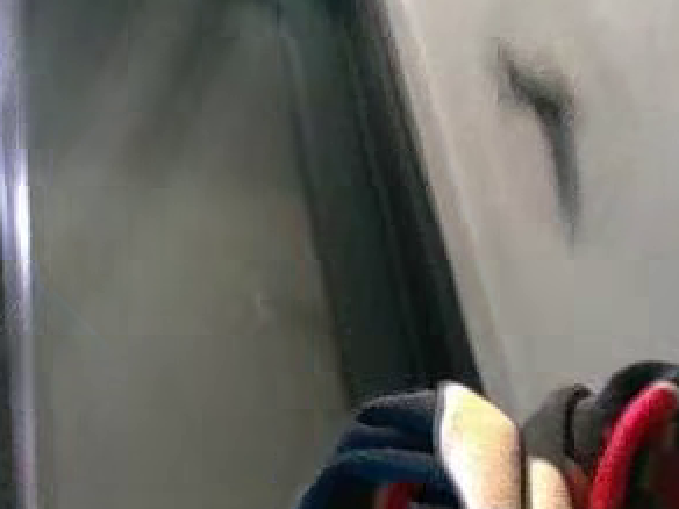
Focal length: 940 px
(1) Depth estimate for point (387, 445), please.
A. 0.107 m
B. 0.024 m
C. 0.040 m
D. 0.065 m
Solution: A
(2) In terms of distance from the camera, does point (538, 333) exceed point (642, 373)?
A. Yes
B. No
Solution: A
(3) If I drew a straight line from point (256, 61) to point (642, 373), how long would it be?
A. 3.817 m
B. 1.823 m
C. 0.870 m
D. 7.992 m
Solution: C
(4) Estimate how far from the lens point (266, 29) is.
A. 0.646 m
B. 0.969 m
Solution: B
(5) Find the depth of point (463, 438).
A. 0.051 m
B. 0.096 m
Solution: B
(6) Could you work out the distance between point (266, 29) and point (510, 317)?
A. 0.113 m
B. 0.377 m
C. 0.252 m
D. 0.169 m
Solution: B
